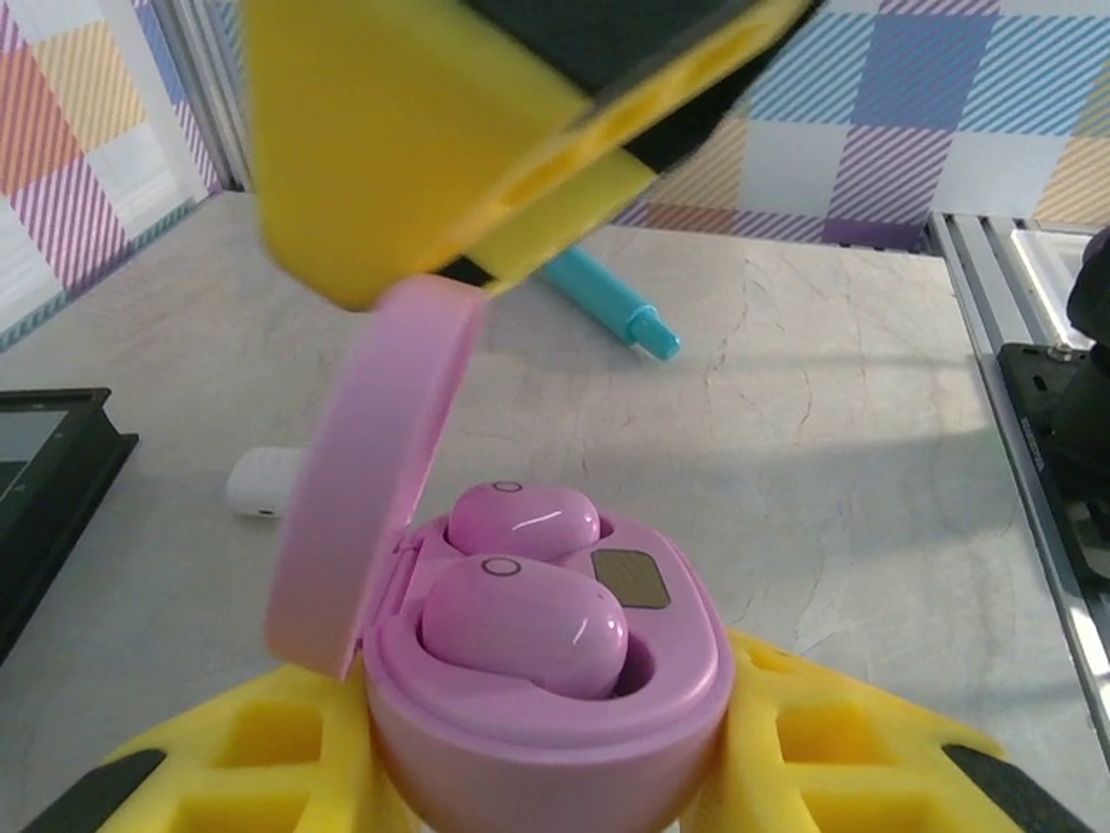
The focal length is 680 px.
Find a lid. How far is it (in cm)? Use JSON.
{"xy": [368, 459], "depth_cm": 5.6}
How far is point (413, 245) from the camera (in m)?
0.070
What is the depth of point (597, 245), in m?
0.607
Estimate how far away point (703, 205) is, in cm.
68.6
